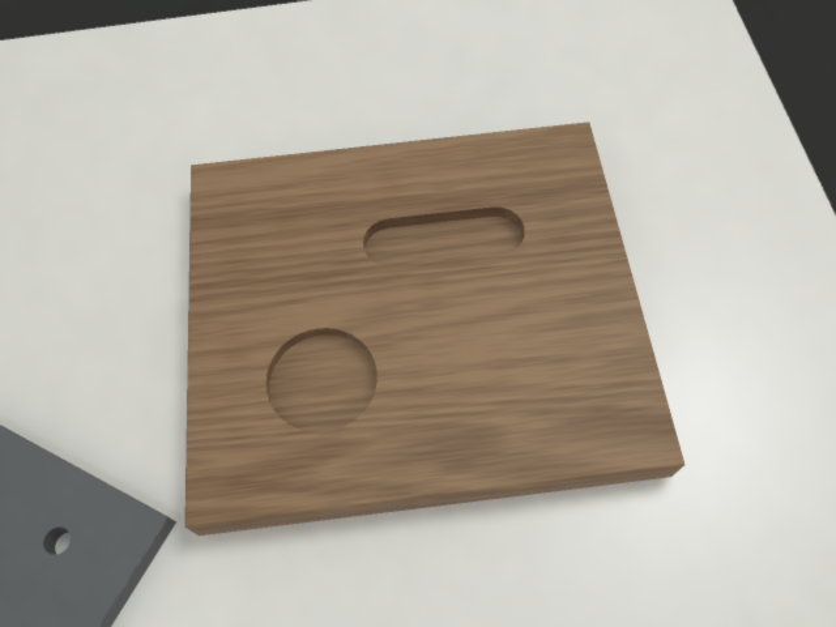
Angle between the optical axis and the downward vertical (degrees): 26
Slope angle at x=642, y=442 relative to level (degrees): 0
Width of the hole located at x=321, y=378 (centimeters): 4
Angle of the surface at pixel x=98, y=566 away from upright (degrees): 90
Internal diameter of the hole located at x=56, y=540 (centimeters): 1
